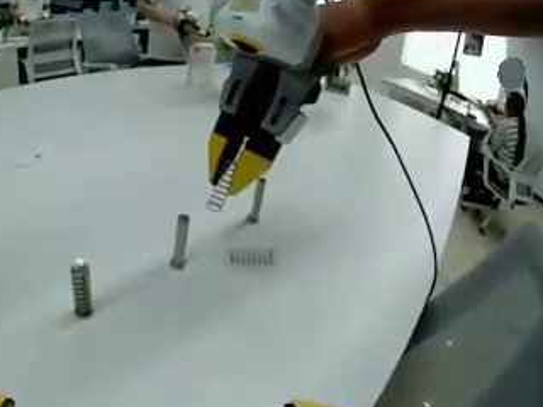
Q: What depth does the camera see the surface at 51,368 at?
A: 213 mm.
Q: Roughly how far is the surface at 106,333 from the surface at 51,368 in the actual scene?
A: 57 mm.
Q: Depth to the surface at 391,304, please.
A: 392 mm.
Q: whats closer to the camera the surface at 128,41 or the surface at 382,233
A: The surface at 382,233.
